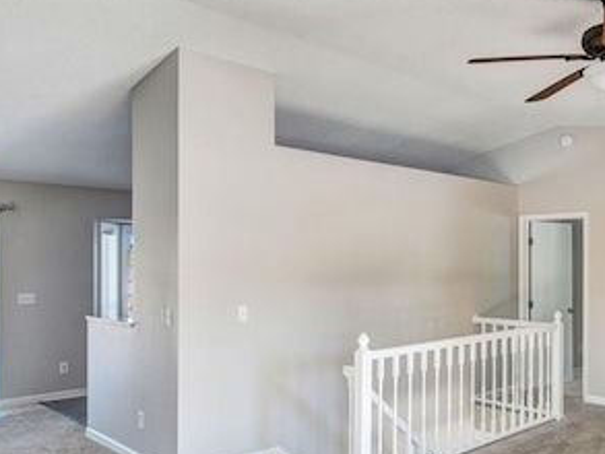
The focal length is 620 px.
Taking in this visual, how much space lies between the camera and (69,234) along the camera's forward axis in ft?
24.4

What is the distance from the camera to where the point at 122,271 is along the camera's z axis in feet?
25.6

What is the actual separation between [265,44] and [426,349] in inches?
93.5

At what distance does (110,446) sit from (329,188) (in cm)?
262

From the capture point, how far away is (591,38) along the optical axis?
255 centimetres

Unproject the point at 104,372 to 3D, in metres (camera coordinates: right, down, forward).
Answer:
(-1.52, 1.17, 5.26)

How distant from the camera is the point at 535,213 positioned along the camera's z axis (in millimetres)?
6729

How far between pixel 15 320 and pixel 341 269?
12.5 ft

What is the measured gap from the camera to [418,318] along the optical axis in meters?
5.94

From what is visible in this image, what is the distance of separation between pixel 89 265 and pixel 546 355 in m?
5.12

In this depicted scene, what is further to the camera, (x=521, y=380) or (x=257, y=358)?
(x=521, y=380)

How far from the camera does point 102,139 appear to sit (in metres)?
5.83

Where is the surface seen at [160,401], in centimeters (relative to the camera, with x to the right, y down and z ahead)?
(-92, 119, 440)

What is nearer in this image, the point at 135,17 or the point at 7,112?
the point at 135,17

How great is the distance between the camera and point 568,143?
6.26 meters

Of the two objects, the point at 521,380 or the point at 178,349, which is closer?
the point at 178,349

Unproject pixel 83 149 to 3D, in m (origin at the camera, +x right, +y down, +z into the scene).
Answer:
(-1.91, -0.69, 6.06)

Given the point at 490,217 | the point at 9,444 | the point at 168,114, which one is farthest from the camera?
the point at 490,217

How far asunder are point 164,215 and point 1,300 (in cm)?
343

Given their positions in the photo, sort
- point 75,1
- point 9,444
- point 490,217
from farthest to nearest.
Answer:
point 490,217, point 9,444, point 75,1

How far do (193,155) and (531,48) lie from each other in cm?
229

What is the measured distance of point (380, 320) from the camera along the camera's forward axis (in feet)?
18.4

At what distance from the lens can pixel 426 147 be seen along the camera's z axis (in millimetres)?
6719
